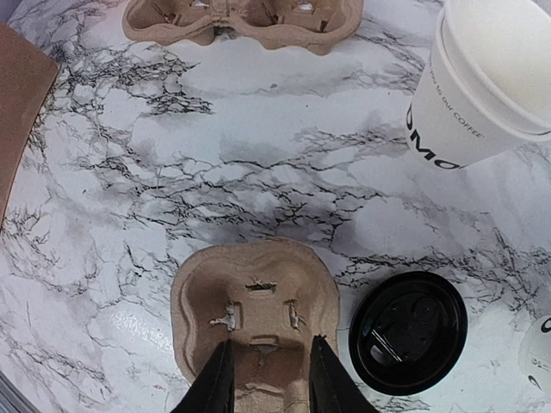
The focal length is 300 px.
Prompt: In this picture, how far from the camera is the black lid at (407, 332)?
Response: 18.9 cm

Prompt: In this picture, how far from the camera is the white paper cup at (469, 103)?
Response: 10.8 cm

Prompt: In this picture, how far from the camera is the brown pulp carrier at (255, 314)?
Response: 20.6 cm

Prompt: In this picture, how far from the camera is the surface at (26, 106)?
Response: 25.1 cm

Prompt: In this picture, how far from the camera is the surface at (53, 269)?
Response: 23.9 cm

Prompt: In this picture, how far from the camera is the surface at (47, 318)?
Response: 23.3 cm

